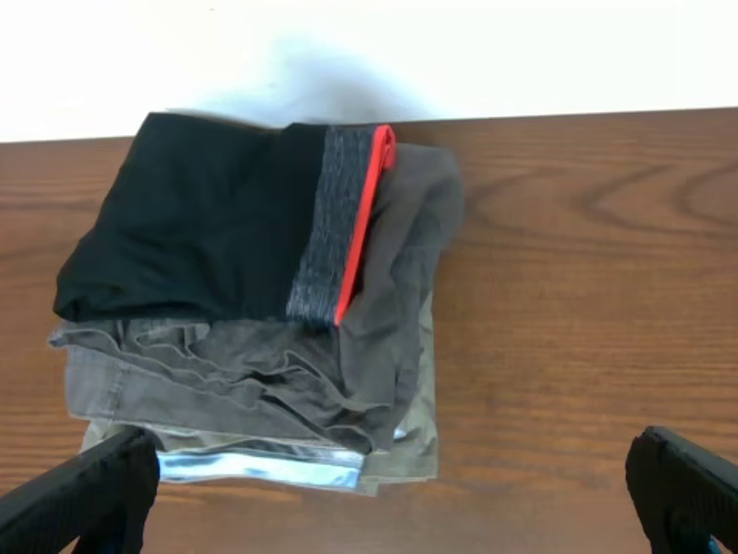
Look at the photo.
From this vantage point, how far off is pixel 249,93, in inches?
Depth: 18.5 in.

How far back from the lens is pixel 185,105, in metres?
About 0.486 m.

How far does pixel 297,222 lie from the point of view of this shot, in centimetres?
Its depth is about 39.2 cm.

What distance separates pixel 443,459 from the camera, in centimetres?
I'd estimate 39.8 cm.

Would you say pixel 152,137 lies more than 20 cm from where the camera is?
yes

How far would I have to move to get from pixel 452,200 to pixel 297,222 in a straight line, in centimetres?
Close to 12.3 cm.

